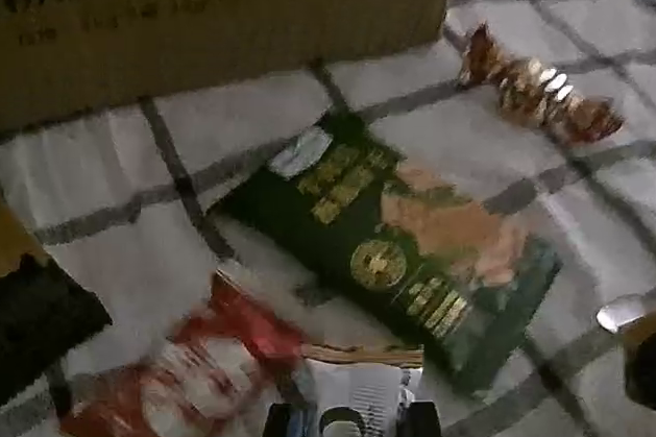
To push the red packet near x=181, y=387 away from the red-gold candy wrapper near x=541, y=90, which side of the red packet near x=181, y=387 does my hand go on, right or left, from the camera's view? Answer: Right
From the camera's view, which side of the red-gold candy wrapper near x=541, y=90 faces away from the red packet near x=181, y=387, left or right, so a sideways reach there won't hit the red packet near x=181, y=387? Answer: Right
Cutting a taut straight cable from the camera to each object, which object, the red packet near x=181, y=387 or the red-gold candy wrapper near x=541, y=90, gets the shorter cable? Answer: The red packet
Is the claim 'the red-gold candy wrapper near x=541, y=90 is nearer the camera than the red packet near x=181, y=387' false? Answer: Yes
